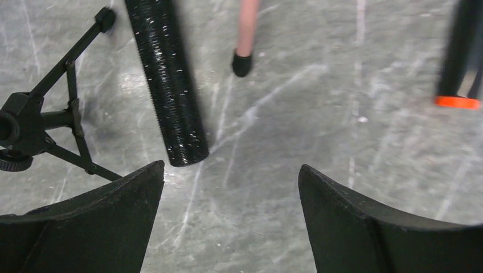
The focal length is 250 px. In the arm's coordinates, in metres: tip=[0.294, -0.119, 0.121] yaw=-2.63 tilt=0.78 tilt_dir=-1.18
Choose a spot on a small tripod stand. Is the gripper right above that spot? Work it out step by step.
Small tripod stand: pixel (34, 125)
Spot straight below the gripper: (223, 143)
Offset right in the picture ~ -0.133 m
Offset up in the picture ~ 0.023 m
Picture right, in the arm's axes = (cos(yaw), sin(yaw)) = (cos(-2.63), sin(-2.63)) = (-0.872, -0.490)
Picture up, in the arm's axes = (-sin(yaw), cos(yaw)) = (0.490, -0.872)
Move = offset right * picture right + offset up * picture up = -0.133 * (-0.872, -0.490) + 0.023 * (0.490, -0.872) = (0.127, 0.045) m
Goal = tip + move = (0.294, -0.119) + (0.127, 0.045) = (0.421, -0.074) m
Distance to move = sqrt(0.127**2 + 0.045**2) = 0.135 m
Lined up (within 0.02 m)? 0.135 >= 0.02, so no
